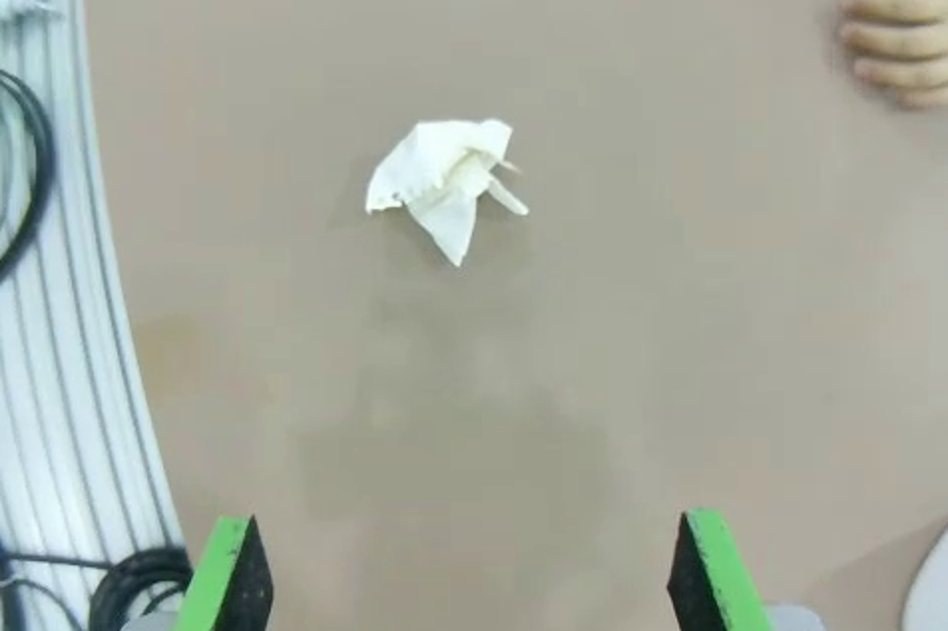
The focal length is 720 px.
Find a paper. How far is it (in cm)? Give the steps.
Location: (435, 176)
Opposite edges: (428, 230), (494, 121)
Size in the image = √((494 - 428)² + (230 - 121)²) = 127 px
Actual size ≈ 6.8 cm
Distance = focal length · actual size / size in the image = 720 · 6.8 / 127 = 38.6 cm
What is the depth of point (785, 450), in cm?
40.2
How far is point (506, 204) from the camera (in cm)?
39.5
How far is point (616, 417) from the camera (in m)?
0.40
